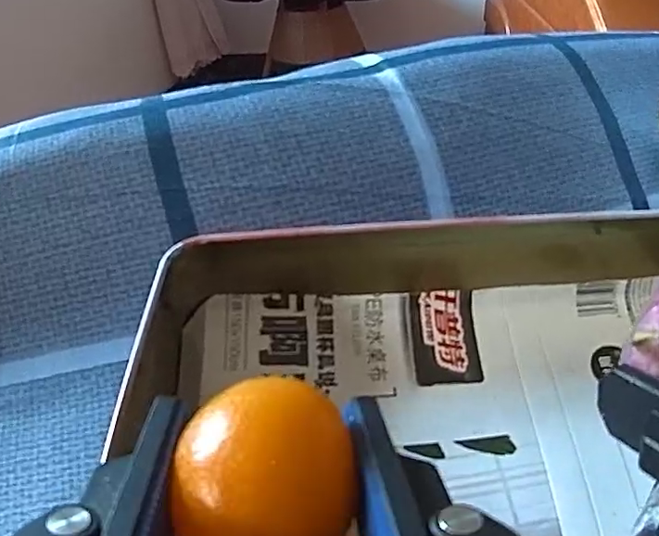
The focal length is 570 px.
1. Measure how far the metal tray @ <152, 328> and pixel <138, 113> are from each other.
(a) 5.5 centimeters
(b) 12.0 centimeters
(c) 2.5 centimeters
(b)
2. depth of the metal tray @ <152, 328>
(a) 14.8 centimeters
(b) 7.5 centimeters
(c) 29.5 centimeters
(a)
3. Which one's further back, pixel <576, 529> or pixel <138, 113>?
(a) pixel <138, 113>
(b) pixel <576, 529>
(a)
4. Determine whether pixel <272, 290> or pixel <399, 80> is closer to the camera.
(a) pixel <399, 80>
(b) pixel <272, 290>
(b)
5. distance camera pixel <153, 250>
(a) 9.8 centimeters
(b) 14.4 centimeters
(c) 21.2 centimeters
(c)
6. Which of these is closer to the viewer: pixel <405, 24> or pixel <277, 448>?
(a) pixel <405, 24>
(b) pixel <277, 448>
(b)
